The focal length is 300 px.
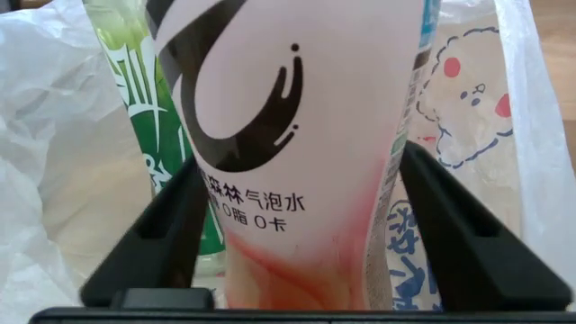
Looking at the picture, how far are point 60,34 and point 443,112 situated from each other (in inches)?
9.08

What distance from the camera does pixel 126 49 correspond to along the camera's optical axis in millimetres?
111

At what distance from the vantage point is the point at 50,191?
0.516 feet

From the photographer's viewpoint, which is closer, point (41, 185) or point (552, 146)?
point (552, 146)

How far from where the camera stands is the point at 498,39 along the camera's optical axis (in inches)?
5.40

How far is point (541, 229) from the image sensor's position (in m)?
0.101

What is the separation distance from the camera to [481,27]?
0.472 feet

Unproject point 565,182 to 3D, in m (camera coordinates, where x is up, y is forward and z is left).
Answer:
(-0.007, 0.102, -0.099)

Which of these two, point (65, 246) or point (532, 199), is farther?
point (65, 246)

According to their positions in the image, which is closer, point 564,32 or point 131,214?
point 131,214

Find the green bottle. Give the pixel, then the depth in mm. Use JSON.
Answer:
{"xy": [144, 117], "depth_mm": 127}

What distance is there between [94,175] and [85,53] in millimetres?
80

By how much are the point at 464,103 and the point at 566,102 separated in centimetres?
28.0

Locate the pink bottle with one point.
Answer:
[288, 154]

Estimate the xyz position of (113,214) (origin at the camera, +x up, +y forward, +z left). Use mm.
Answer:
(-31, 173, 102)

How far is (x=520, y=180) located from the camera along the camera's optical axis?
4.39 inches

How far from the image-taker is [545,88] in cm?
11.4

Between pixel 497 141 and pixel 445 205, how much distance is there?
0.063m

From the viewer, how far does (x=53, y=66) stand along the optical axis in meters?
0.176
